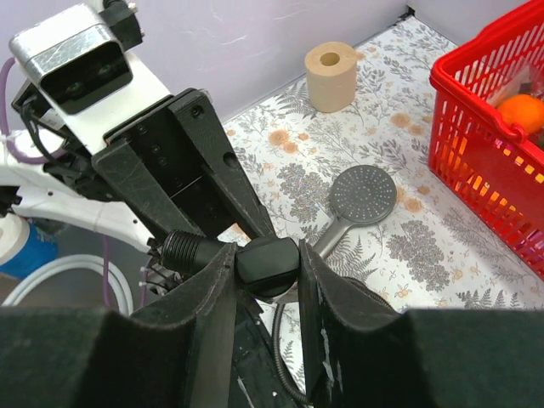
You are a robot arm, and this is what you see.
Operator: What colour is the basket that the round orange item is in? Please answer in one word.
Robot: Red
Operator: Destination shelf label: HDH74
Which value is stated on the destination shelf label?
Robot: The destination shelf label states HDH74.
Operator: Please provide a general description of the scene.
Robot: The photo shows a table with a patterned covering in front of a pale wall, on which various household items rest. A robotic arm with black and white parts reaches in from the left, and the dark fingers of another gripper are visible at the bottom edge.
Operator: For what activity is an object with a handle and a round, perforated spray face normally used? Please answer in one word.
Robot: Showering
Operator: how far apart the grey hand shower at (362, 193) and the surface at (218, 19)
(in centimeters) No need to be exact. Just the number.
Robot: 44
